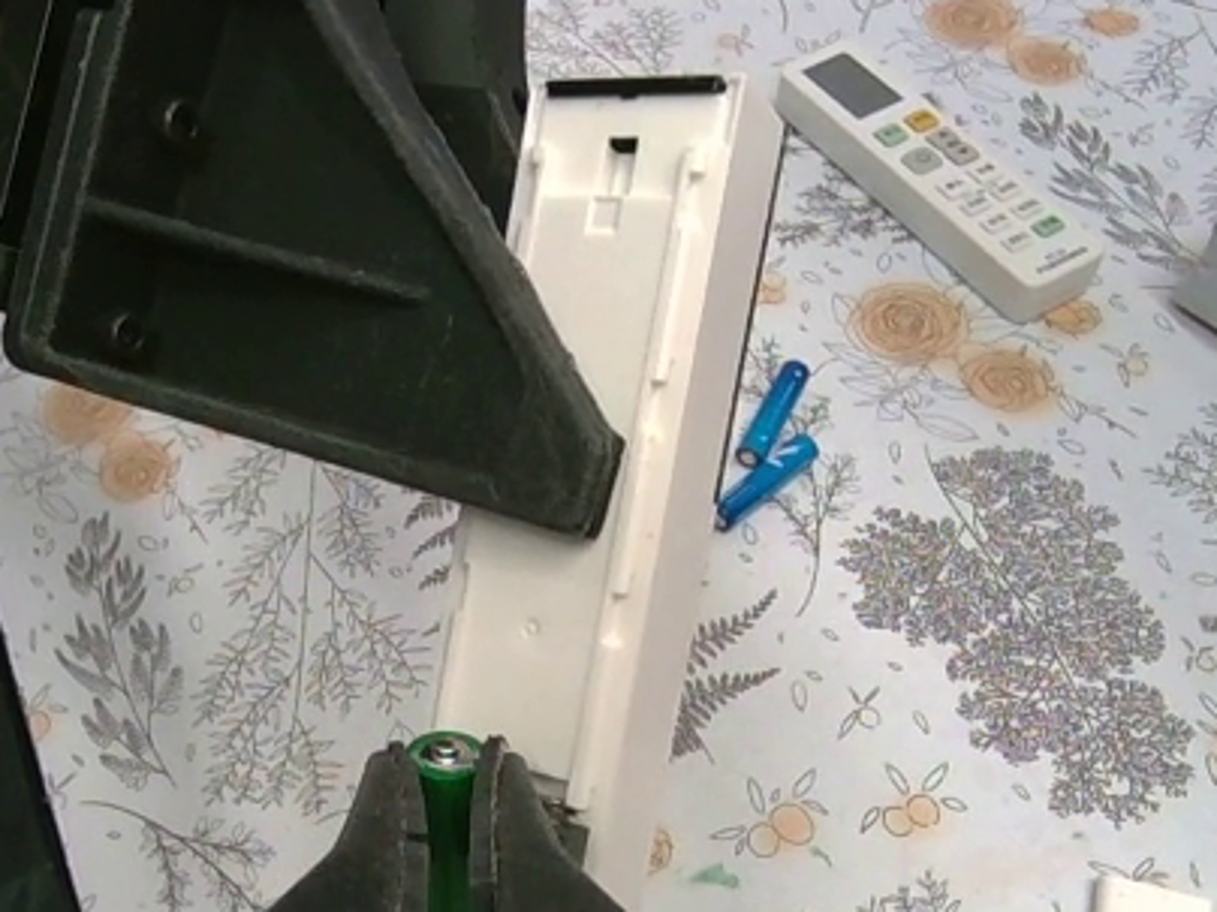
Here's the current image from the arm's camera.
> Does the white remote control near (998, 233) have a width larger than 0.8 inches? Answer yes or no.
Yes
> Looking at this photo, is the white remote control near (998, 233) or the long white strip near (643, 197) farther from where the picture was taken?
The white remote control
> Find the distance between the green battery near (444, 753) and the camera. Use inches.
About 5.6 inches
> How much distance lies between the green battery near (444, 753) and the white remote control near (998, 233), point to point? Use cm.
About 36.5 centimetres
